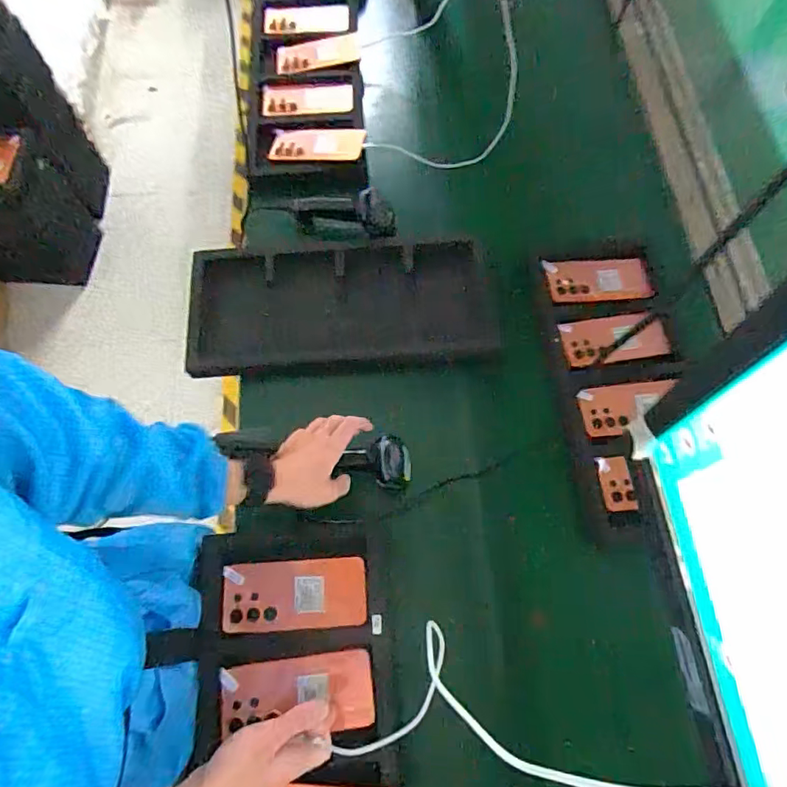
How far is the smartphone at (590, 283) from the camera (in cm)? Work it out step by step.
Edges: (546, 283), (650, 281)
Physical span parallel to the image plane ≈ 17.7 cm
Apparent span = √((650 - 546)² + (283 - 281)²) = 104 px
Focal length ≈ 510 px
Depth = focal length × physical span / apparent span = 510 × 17.7 / 104 = 86.8 cm
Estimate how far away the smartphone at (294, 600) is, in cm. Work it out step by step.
Edges: (221, 601), (366, 592)
Physical span parallel to the image plane ≈ 17.7 cm
Apparent span = √((366 - 221)² + (601 - 592)²) = 145 px
Depth = focal length × physical span / apparent span = 510 × 17.7 / 145 = 62.3 cm
